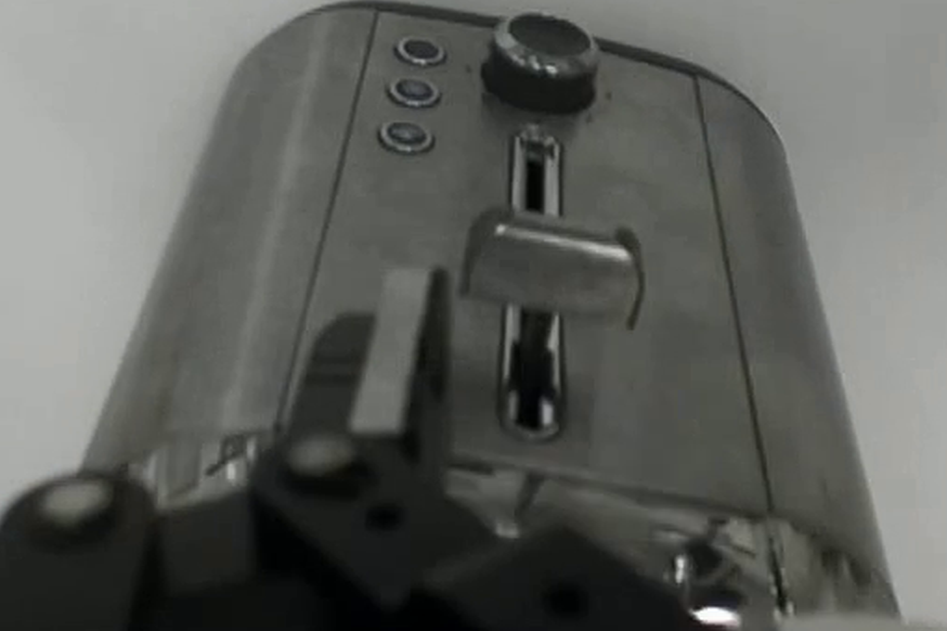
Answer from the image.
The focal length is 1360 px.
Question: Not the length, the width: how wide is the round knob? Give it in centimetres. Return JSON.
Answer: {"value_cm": 2.5}

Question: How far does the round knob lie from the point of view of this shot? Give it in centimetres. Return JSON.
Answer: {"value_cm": 32.1}

